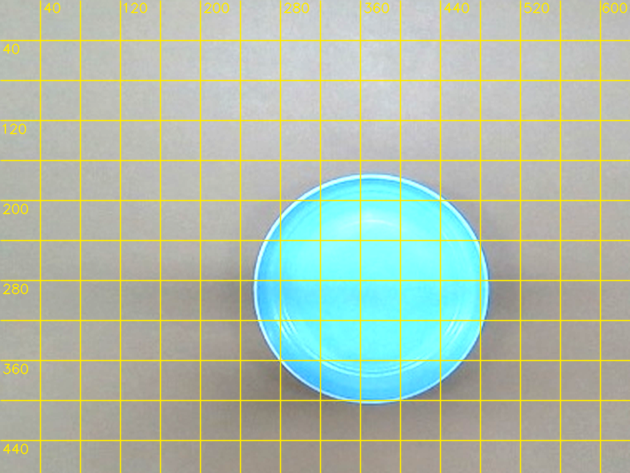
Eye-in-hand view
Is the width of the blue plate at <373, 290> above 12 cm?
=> Yes.
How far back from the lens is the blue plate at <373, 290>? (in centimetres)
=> 56.3 cm.
